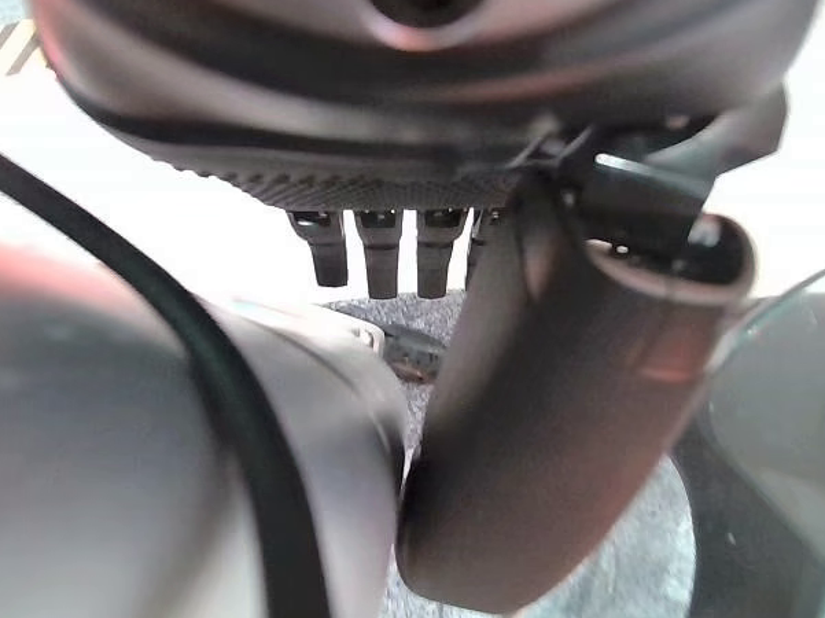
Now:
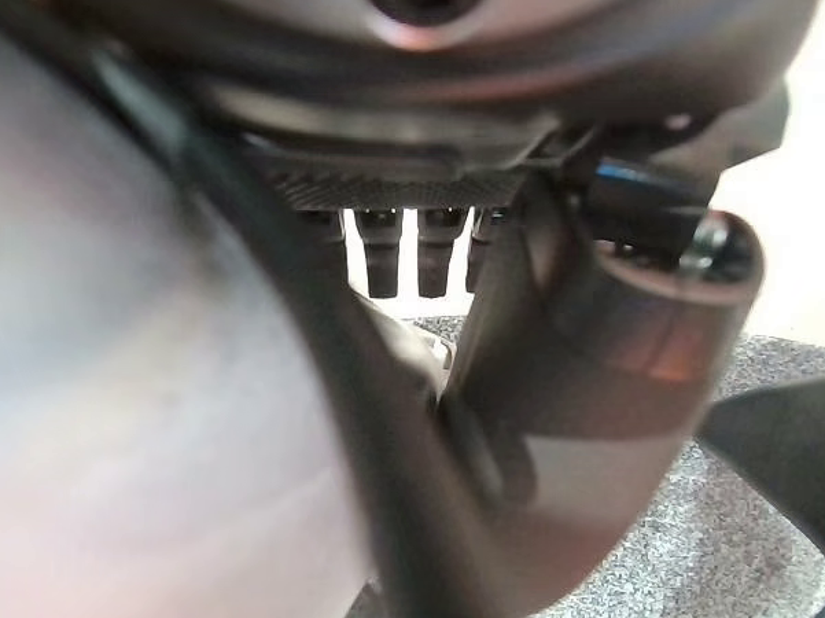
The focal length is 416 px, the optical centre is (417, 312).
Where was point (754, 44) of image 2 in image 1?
on the gripper
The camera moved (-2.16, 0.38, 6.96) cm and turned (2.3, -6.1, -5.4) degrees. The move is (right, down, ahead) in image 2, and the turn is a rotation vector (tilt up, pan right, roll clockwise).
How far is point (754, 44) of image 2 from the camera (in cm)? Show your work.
Match in image 1: it moves with the camera, so can't triangulate
Estimated depth ≈ 4.6 cm
